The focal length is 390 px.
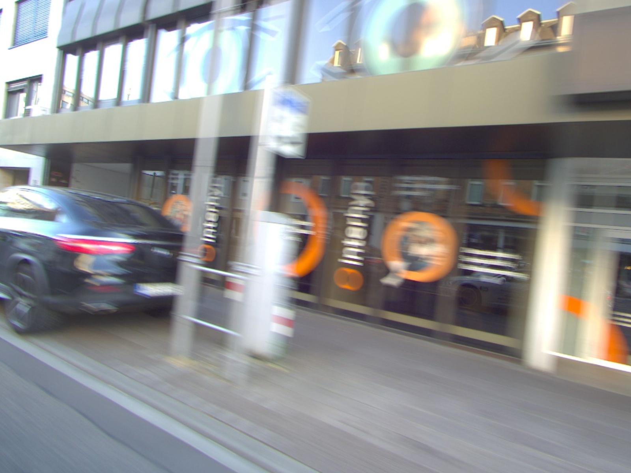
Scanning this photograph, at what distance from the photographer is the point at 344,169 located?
25.6 feet

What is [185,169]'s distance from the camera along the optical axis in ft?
36.4

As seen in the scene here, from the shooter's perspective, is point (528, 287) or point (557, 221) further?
point (528, 287)

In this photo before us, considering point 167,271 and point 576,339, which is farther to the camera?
point 576,339

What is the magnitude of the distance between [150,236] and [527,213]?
5.22 meters

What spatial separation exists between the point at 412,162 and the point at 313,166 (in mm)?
2215

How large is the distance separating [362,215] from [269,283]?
3.14 meters

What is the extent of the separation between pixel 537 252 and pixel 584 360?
235cm

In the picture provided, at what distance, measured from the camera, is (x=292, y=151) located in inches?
194

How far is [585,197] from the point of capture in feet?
23.1

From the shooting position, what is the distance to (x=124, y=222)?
4.82 m

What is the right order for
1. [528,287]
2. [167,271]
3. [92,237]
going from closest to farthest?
[92,237] → [167,271] → [528,287]

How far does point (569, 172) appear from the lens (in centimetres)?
532

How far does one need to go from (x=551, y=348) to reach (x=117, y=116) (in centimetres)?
969

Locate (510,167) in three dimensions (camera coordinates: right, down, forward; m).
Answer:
(3.08, -1.04, 5.95)

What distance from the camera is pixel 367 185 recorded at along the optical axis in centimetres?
862

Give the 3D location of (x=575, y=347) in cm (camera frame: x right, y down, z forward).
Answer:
(442, 182, 628)

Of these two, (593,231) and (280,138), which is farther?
(593,231)

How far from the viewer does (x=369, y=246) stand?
29.6 feet

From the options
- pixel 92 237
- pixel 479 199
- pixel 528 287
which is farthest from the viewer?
pixel 479 199

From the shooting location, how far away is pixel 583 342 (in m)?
6.22

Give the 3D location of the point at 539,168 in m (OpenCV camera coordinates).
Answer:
(3.42, -1.00, 5.73)

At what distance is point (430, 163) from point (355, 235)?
1.82 metres
